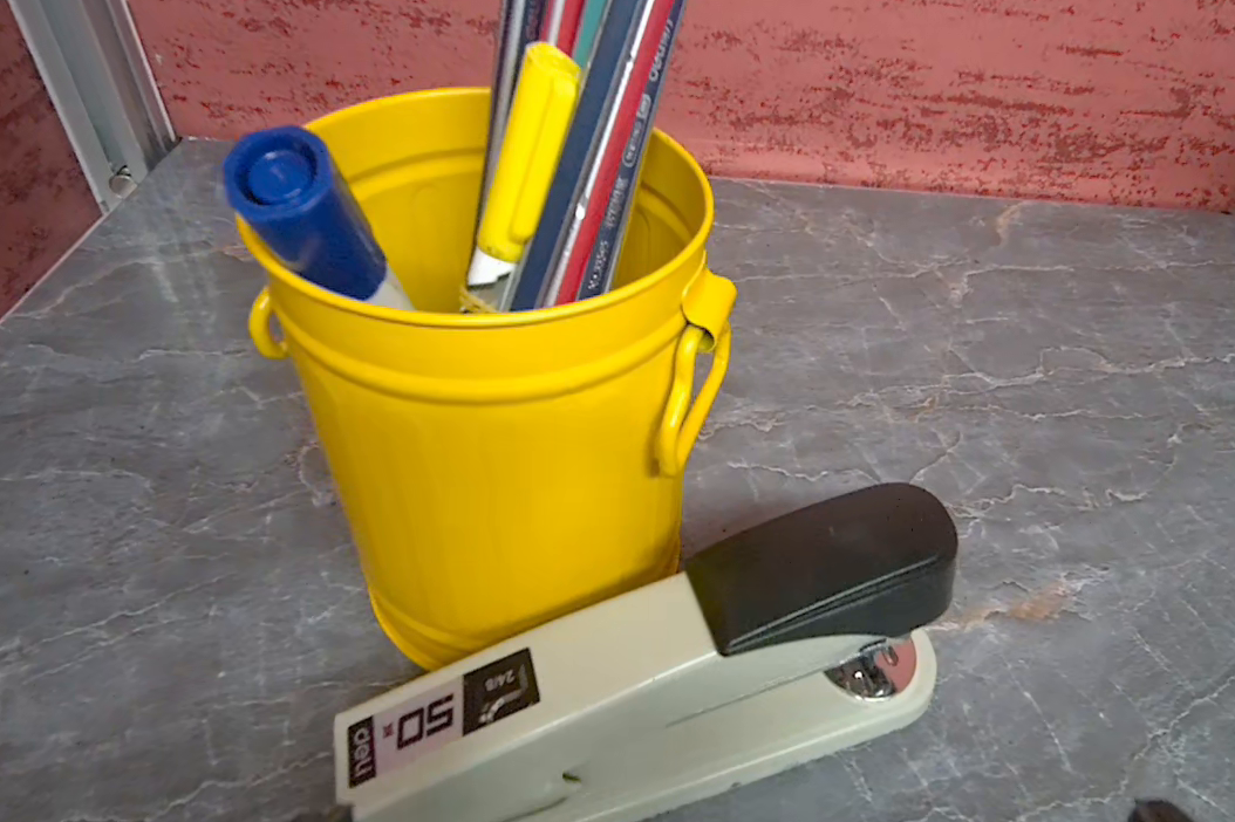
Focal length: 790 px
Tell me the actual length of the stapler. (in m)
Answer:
0.137 meters
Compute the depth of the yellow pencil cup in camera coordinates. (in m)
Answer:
0.155 meters
